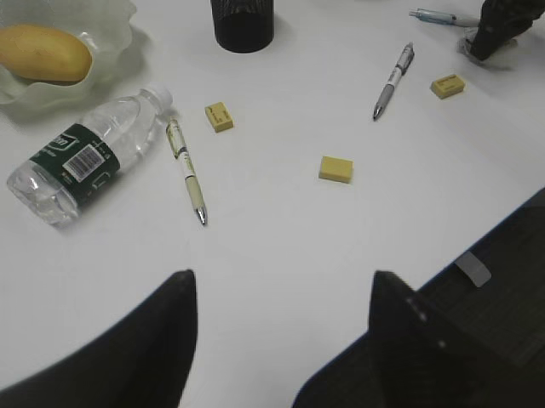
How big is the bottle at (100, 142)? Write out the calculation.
Real span ≈ 17.4 cm
Edges: (30, 208), (161, 86)
Span in pixels = √((161 - 30)² + (208 - 86)²) = 179 px
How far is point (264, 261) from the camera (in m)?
0.368
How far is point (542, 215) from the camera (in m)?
1.166
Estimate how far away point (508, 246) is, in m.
1.114
